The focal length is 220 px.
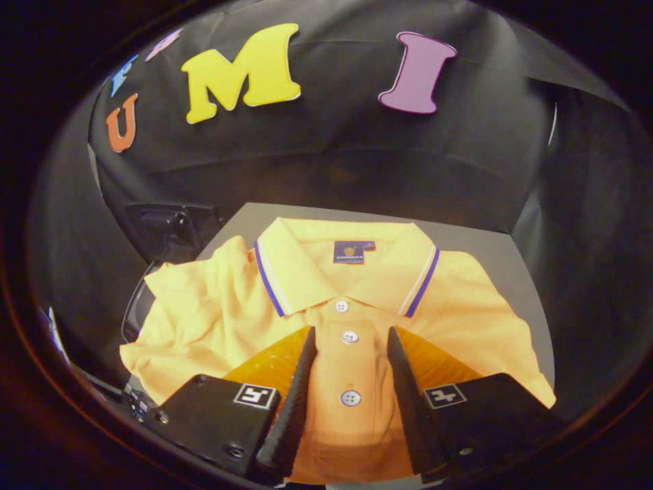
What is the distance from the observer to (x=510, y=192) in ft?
1.373

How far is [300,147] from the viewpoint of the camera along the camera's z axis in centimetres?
52.7

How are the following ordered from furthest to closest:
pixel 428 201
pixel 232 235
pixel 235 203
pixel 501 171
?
pixel 235 203, pixel 428 201, pixel 501 171, pixel 232 235

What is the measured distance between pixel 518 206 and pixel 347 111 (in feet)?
1.815

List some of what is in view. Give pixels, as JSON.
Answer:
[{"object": "yellow-orange polo shirt", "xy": [459, 306]}]

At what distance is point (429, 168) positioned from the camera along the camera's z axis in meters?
0.494

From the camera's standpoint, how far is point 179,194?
2.320 ft

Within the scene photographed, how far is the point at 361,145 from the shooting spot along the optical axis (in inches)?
19.55

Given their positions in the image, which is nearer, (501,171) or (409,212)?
(501,171)

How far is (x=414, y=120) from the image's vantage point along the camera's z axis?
41.0 centimetres

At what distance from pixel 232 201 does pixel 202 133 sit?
30.2 cm

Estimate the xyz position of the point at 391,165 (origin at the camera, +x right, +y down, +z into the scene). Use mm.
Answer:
(164, -240, 522)

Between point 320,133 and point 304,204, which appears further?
point 304,204

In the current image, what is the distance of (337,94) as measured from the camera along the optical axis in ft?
1.292

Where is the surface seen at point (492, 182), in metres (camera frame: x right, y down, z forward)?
(0.428, -0.196, 0.431)

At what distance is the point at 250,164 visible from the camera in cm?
58.3

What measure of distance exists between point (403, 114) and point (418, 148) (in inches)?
4.27

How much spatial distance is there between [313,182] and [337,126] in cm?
20.1
